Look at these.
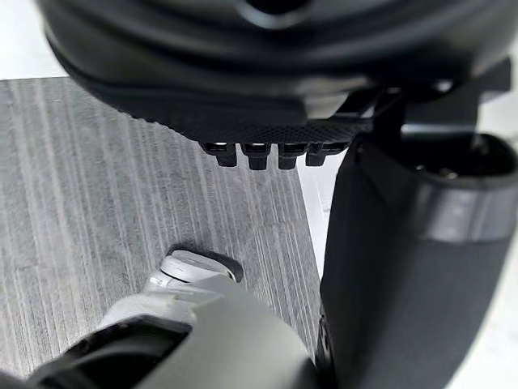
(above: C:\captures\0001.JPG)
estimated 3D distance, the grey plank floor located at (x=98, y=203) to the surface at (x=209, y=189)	24.5 centimeters.
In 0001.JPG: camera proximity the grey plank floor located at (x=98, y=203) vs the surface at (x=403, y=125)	The surface at (x=403, y=125).
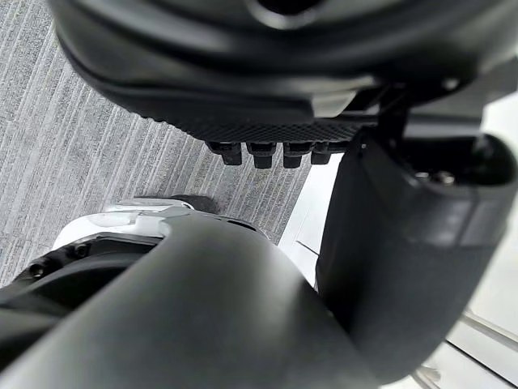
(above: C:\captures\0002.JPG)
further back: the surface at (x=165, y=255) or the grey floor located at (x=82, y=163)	The grey floor located at (x=82, y=163).
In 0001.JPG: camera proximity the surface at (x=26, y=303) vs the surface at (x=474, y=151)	The surface at (x=474, y=151).
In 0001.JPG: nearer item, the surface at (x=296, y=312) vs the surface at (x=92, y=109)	The surface at (x=92, y=109).
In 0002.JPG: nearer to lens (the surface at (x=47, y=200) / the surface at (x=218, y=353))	The surface at (x=218, y=353).
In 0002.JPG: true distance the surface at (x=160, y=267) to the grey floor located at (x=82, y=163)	59.0 centimeters.
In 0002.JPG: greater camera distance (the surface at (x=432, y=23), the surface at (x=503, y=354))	The surface at (x=503, y=354).
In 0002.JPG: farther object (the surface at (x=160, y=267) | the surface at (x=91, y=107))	The surface at (x=91, y=107).
